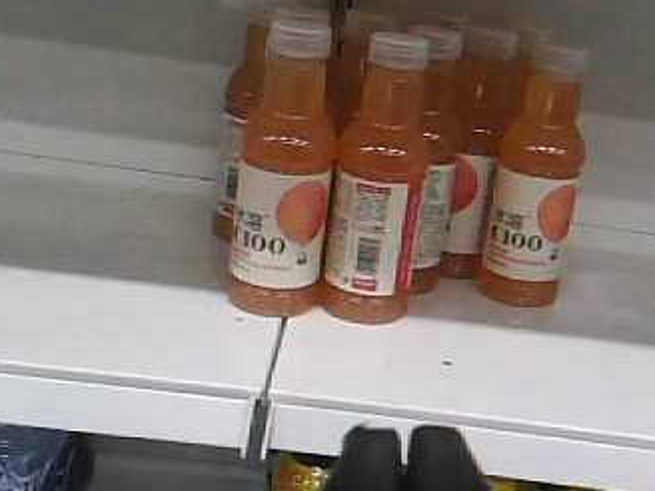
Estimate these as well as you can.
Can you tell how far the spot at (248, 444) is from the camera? approx. 59 centimeters
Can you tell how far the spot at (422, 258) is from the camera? approx. 73 centimeters
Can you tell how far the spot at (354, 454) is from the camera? approx. 11 centimeters
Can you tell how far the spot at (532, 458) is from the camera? approx. 58 centimeters
